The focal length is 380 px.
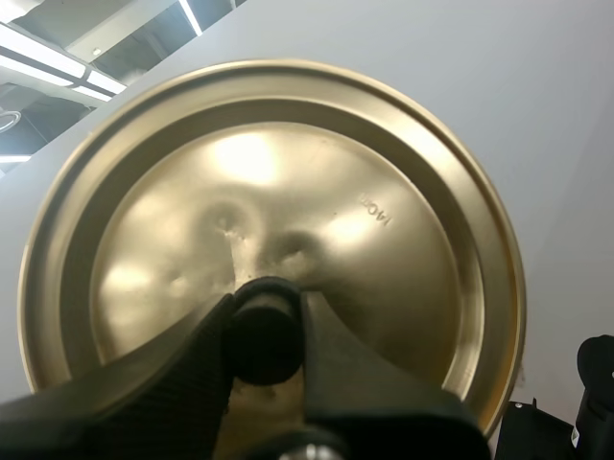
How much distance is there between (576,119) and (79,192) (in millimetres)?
570

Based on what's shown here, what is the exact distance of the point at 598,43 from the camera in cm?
47.2

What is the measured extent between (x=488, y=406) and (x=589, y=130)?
1.661ft

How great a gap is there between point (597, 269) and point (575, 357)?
0.141m

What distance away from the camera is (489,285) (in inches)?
5.32

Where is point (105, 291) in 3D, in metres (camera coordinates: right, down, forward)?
(-0.081, 0.024, 0.143)

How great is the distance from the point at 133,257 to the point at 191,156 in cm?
4.5

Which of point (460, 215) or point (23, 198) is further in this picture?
point (23, 198)

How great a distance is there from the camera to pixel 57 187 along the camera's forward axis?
5.17 inches

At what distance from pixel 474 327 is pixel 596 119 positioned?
19.85 inches

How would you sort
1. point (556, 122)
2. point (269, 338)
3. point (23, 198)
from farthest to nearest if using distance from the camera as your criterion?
1. point (556, 122)
2. point (23, 198)
3. point (269, 338)

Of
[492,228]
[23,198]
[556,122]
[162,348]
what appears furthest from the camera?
[556,122]

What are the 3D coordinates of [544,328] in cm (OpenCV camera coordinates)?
(33.9, 14.6, 54.3)

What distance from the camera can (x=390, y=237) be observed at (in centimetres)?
14.2

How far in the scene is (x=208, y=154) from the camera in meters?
0.141

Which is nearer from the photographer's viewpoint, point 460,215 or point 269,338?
point 269,338

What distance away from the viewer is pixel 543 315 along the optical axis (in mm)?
538

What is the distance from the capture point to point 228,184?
14.1 cm

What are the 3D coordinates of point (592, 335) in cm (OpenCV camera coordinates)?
(42.2, 16.2, 55.9)

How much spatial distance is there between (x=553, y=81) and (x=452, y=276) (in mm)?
464

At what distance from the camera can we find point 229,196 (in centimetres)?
14.1

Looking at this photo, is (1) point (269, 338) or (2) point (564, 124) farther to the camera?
(2) point (564, 124)

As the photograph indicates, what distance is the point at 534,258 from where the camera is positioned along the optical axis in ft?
1.688
